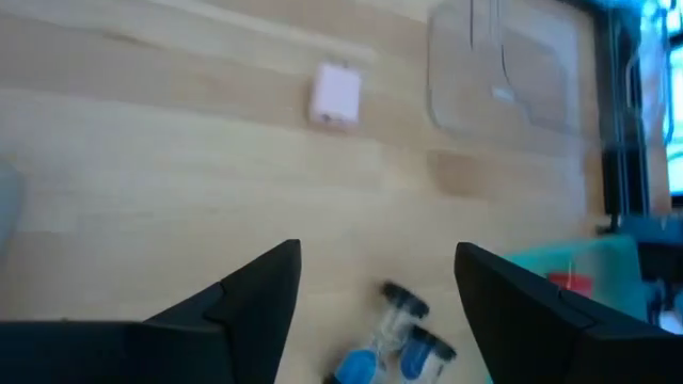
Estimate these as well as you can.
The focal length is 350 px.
Guess how far the pink block is from the lens. Measure in mm. A rough figure will do. Use a full sentence.
Answer: Measured from the camera, the pink block is 294 millimetres away.
Before the grasp: does the pink block fit within a 20 millimetres grip aperture?
Answer: Nope.
